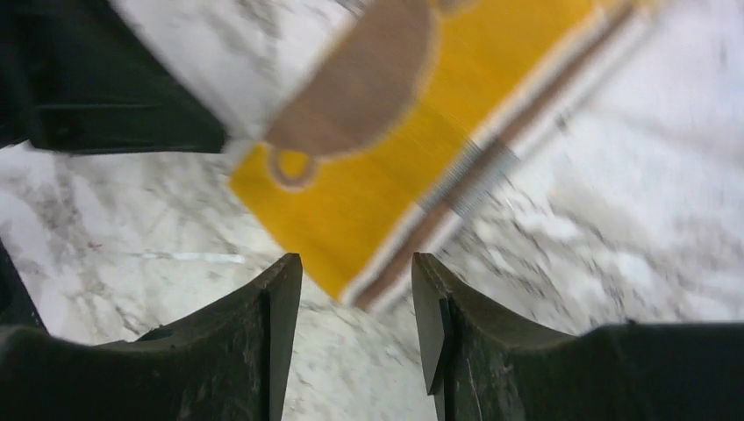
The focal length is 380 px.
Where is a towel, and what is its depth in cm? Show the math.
Position in the image: (381, 157)
Edge pixels: (347, 32), (507, 171)
Apparent size = sqrt((507 - 347)**2 + (171 - 32)**2) = 212 px
Physical size ~ 12.8 cm
Depth = focal length * physical size / apparent size = 380 * 12.8 / 212 = 22.9 cm
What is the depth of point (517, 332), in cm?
7.2
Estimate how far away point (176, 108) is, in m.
0.186
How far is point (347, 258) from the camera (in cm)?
22.6
